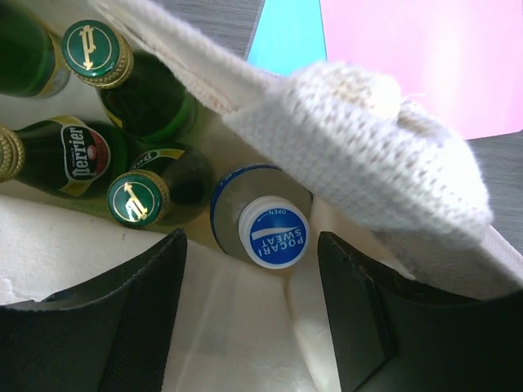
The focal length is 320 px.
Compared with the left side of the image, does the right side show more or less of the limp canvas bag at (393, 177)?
more
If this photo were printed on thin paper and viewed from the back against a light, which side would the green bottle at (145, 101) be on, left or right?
right
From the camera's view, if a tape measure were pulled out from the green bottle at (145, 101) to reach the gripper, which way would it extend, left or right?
right
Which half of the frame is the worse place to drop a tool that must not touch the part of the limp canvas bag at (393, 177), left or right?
right
